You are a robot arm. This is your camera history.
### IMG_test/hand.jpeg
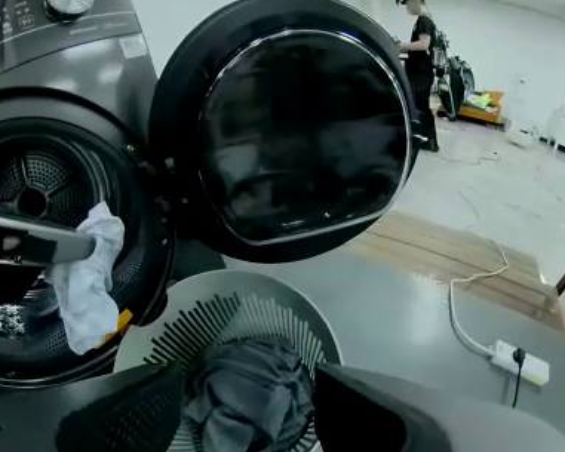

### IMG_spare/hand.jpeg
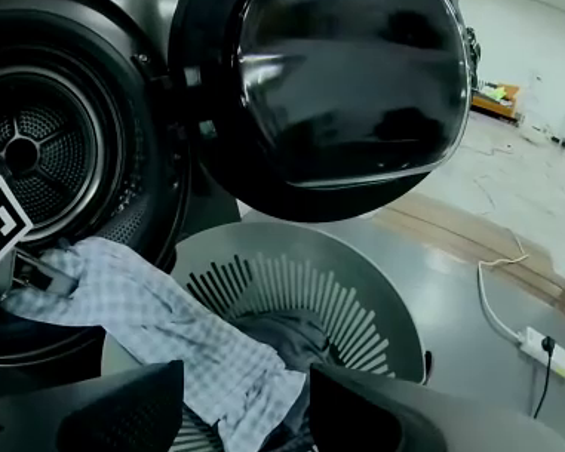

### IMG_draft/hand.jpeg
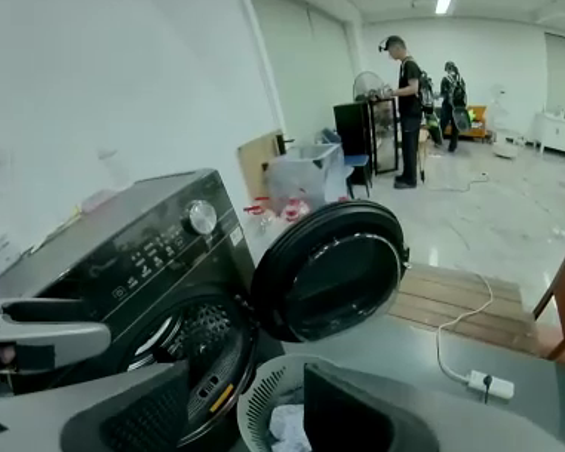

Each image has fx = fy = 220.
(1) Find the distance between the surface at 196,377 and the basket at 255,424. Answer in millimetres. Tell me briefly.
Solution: Looks like 254 millimeters.
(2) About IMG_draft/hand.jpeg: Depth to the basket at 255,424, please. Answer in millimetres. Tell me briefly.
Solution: Estimated at 543 millimeters.
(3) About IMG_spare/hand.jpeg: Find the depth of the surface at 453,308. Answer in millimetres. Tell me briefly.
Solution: Roughly 492 millimeters.
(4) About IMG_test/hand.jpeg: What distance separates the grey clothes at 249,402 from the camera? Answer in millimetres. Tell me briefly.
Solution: Maybe 341 millimeters.
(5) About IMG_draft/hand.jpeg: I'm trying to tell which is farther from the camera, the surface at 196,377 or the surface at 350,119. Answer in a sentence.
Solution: That would be the surface at 350,119.
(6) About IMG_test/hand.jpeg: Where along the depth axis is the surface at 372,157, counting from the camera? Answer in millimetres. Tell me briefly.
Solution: Estimated at 362 millimeters.
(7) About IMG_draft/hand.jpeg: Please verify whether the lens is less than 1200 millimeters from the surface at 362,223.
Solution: yes
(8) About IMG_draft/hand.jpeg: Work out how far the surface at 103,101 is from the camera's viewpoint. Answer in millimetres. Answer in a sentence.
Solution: The surface at 103,101 sits about 802 millimeters away.
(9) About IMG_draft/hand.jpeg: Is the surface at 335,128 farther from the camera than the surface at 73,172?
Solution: yes
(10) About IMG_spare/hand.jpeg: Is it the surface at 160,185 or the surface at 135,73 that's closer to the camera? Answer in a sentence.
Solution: The surface at 135,73 is closer to the camera.
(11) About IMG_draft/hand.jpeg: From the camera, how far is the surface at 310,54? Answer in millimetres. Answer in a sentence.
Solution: It's roughly 2699 millimeters from the lens.
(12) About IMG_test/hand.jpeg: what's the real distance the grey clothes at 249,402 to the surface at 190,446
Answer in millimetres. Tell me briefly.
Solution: Looks like 144 millimeters.
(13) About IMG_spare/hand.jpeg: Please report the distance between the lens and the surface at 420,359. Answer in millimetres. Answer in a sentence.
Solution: The camera is 169 millimeters from the surface at 420,359.
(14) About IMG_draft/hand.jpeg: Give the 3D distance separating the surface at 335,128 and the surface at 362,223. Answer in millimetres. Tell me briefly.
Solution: About 2802 millimeters, straight-line.
